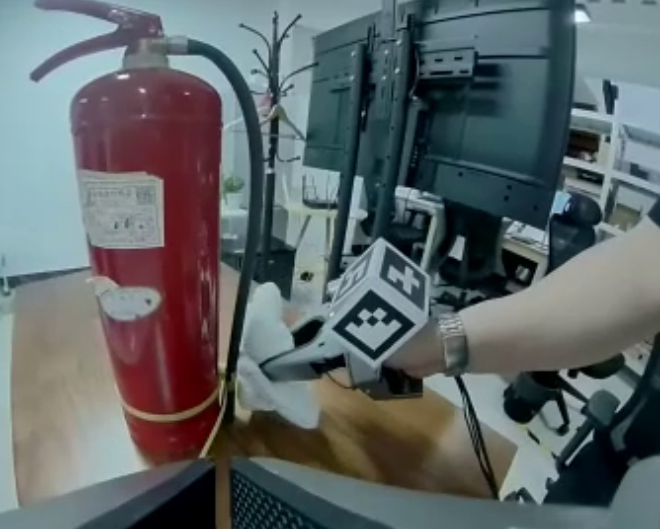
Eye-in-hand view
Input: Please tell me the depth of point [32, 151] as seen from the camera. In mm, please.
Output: 1439 millimeters
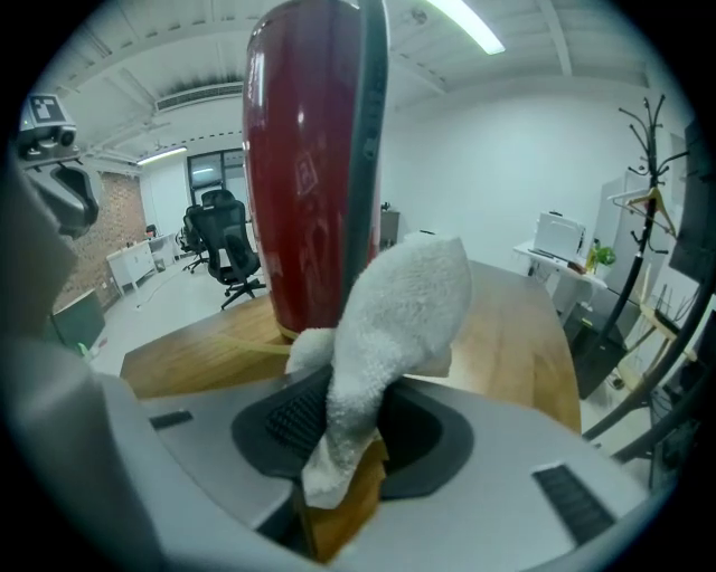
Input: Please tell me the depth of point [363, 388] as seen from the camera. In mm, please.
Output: 73 millimeters
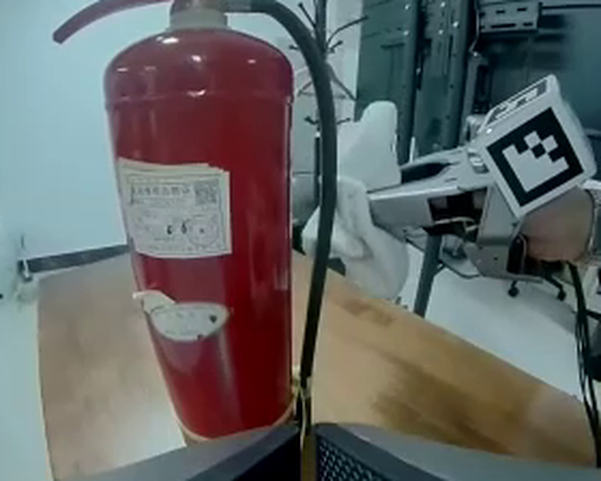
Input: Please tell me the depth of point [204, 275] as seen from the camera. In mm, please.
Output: 195 millimeters
